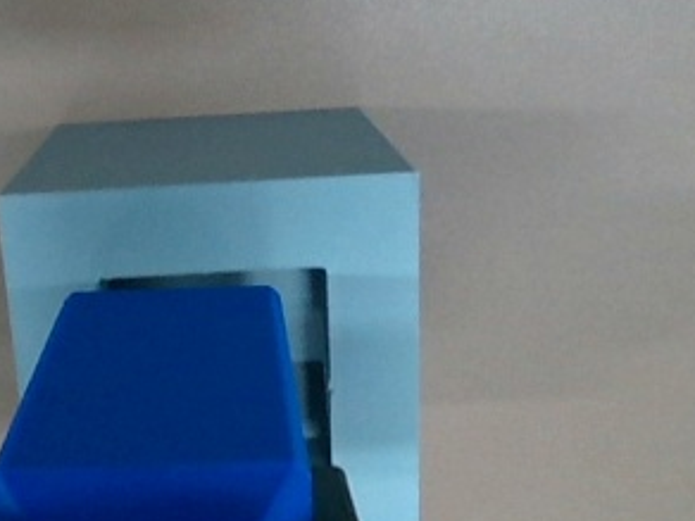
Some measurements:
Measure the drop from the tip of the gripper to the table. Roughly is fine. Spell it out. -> thirteen centimetres
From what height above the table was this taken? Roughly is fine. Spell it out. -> twenty-seven centimetres
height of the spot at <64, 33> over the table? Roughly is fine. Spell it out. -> zero centimetres
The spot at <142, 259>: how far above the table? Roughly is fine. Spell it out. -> eight centimetres
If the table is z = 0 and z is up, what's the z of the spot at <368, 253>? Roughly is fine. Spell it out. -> eight centimetres
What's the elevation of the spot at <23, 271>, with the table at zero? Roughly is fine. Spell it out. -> eight centimetres
